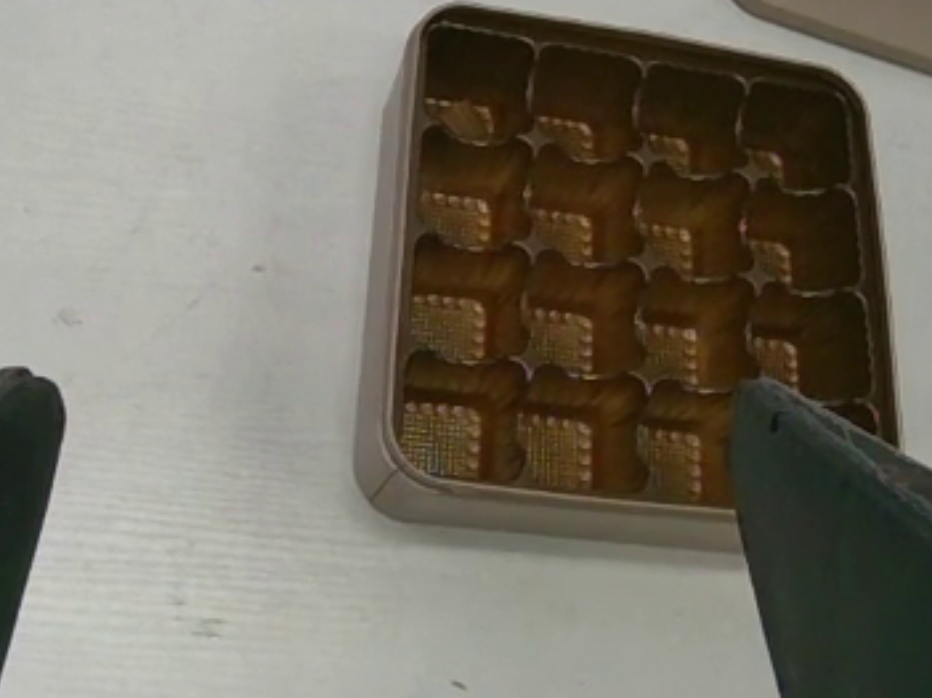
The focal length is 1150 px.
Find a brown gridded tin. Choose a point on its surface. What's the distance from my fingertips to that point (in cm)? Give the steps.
Where the fingertips would meet: pixel (386, 402), depth ≈ 14.9 cm
Brown gridded tin: pixel (633, 258), depth ≈ 44.5 cm
Ahead = object depth − fingertip depth = 44.5 − 14.9 = 29.6 cm
Right of the fingertips ≈ 8.5 cm
Down from the fingertips ≈ -2.2 cm
Distance = √(ahead² + right² + down²) = √(29.6² + 8.5² + (-2.2)²) = 30.9 cm
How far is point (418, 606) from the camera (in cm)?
40.1
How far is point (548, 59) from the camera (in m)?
0.443
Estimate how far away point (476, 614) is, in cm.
40.4
